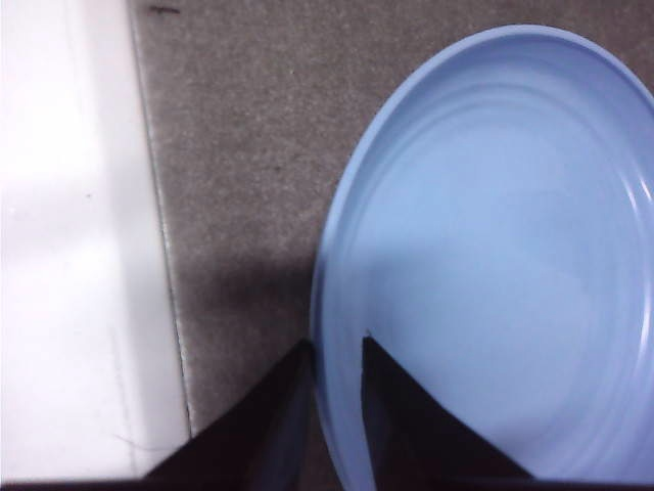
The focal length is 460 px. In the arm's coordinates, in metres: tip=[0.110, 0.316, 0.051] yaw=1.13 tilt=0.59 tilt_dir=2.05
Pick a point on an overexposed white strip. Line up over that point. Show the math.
Overexposed white strip: at (72, 226)
Spot straight below the gripper: (323, 348)
Error right in the image: about -0.069 m
Error up in the image: about 0.033 m
Image right, in the arm's axes = (cos(yaw), sin(yaw)) = (cos(1.13), sin(1.13)) = (0.427, 0.904)
Image up, in the arm's axes = (-sin(yaw), cos(yaw)) = (-0.904, 0.427)
Move = error right * image right + error up * image up = -0.069 * (0.427, 0.904) + 0.033 * (-0.904, 0.427) = (-0.059, -0.048) m
Goal = tip + move = (0.110, 0.316) + (-0.059, -0.048) = (0.051, 0.268) m
Distance to move = sqrt((-0.059)^2 + (-0.048)^2) = 0.076 m
Already lined up (within 0.02 m)? 0.076 >= 0.02, so no
